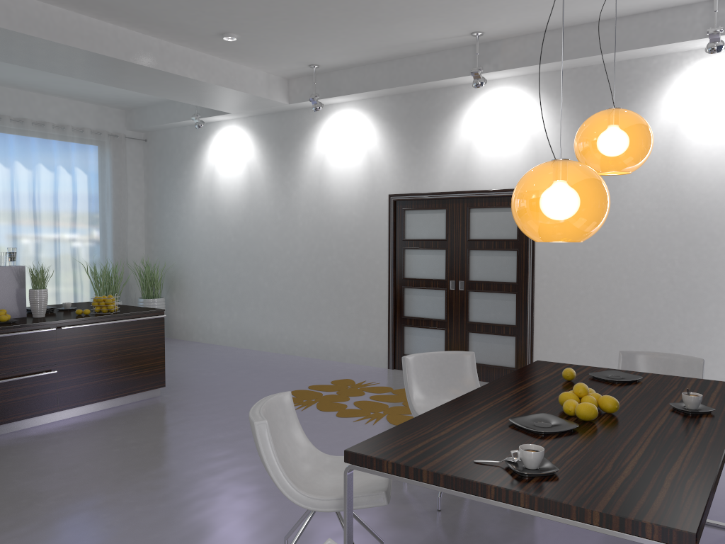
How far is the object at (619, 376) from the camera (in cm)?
341.8
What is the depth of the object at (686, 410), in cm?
278.3
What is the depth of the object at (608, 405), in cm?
273.1
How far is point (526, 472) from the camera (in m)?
2.05
